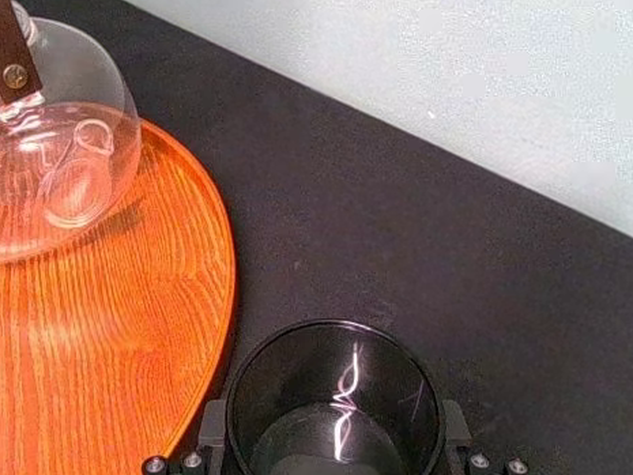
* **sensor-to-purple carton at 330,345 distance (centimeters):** Purple carton not found
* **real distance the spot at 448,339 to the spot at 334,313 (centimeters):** 5.6
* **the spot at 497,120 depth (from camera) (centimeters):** 32.0
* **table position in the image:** 419,249
